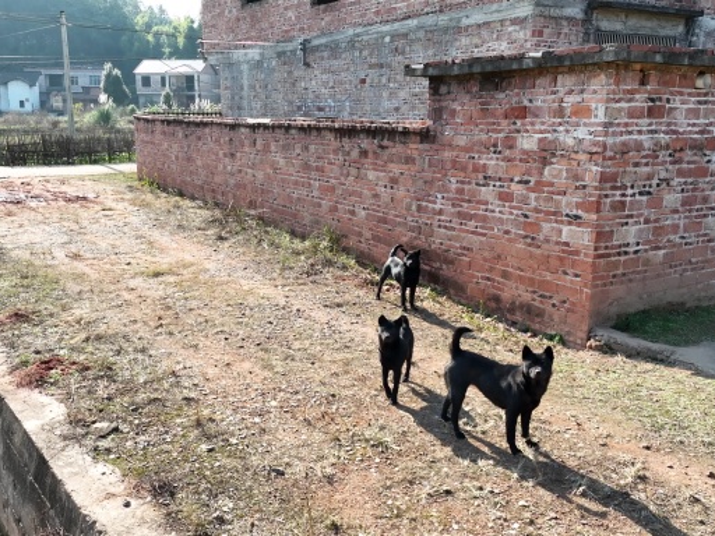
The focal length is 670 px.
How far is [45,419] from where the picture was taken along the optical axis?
467cm

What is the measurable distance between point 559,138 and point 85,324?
4.84 meters

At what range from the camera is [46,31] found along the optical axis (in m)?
72.9

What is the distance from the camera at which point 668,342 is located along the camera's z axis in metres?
6.11

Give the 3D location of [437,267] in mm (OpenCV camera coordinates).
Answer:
(909, -8, 7728)

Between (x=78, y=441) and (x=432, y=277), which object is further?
(x=432, y=277)

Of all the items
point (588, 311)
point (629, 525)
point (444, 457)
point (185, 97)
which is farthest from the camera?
point (185, 97)

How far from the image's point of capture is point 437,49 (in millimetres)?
10627

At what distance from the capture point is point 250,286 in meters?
8.06

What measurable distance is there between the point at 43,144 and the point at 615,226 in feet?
66.2

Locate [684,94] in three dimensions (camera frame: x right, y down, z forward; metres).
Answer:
(2.86, -1.52, 6.07)

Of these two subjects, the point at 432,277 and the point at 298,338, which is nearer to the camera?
the point at 298,338

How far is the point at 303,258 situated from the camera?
9246mm

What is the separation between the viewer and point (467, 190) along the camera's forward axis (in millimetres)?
7186

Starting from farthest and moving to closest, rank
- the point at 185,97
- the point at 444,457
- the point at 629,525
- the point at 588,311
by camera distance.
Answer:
the point at 185,97 > the point at 588,311 > the point at 444,457 > the point at 629,525

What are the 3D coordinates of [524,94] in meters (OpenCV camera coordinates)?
(1.55, -1.62, 6.38)

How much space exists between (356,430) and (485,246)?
10.4 feet

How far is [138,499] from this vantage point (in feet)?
12.1

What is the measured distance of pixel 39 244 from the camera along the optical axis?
10114 mm

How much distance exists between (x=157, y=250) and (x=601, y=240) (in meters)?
6.50

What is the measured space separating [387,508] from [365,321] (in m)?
3.36

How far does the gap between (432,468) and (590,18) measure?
24.4 feet

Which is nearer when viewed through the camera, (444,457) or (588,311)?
(444,457)
